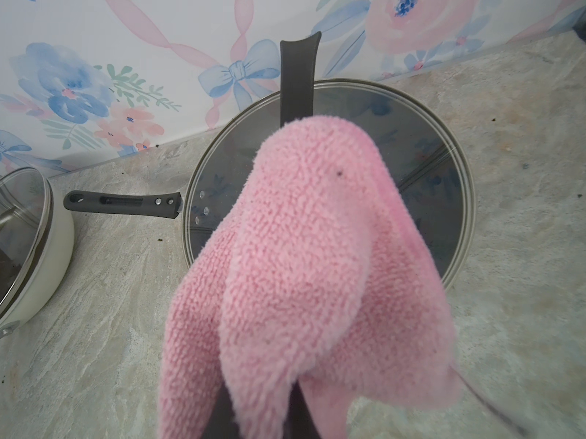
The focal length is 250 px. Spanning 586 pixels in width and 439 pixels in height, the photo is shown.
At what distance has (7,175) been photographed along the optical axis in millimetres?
447

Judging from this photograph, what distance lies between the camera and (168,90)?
16.61 inches

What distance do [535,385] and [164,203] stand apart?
1.446 feet

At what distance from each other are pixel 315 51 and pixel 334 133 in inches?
8.09

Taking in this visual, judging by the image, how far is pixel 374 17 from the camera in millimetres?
373

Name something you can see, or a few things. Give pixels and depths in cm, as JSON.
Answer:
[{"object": "cream pan", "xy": [55, 251], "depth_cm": 36.8}, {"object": "cloth", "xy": [309, 247], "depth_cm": 7.3}]

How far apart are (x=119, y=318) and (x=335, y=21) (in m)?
0.541

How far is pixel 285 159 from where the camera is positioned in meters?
0.081

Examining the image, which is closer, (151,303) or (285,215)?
(285,215)

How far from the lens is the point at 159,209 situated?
0.320 m

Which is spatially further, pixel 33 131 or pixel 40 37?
pixel 33 131

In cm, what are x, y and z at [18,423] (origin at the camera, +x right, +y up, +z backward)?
(-42.3, -29.5, -33.2)

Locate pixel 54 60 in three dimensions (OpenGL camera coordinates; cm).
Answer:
(-38.1, 23.8, -35.2)

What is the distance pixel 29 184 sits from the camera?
43.6cm

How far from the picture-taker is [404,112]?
301 millimetres

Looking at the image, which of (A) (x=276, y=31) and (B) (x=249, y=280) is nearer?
(B) (x=249, y=280)

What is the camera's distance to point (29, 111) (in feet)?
1.360
